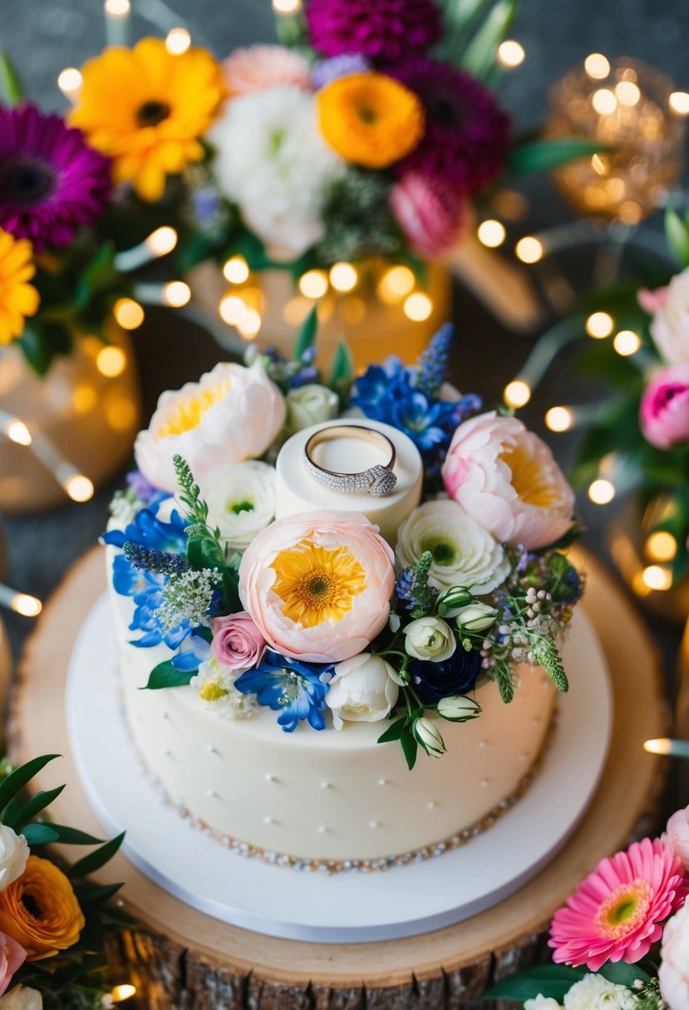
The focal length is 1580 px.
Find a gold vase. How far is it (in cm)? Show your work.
Location: (337, 309)
Edge pixels: (195, 301), (450, 316)
Span in the image = √((450 - 195)² + (316 - 301)²) = 255 px
True span ≈ 15.5 cm
Distance = focal length · true span / span in the image = 1580 · 15.5 / 255 = 96.0 cm
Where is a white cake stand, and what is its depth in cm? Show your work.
Location: (354, 889)
Edge pixels: (91, 805), (572, 829)
Span in the image = √((572 - 91)² + (829 - 805)²) = 482 px
True span ≈ 20.9 cm
Distance = focal length · true span / span in the image = 1580 · 20.9 / 482 = 68.5 cm
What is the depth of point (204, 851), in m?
0.68
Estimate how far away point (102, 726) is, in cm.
73.1
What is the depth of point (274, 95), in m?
0.85
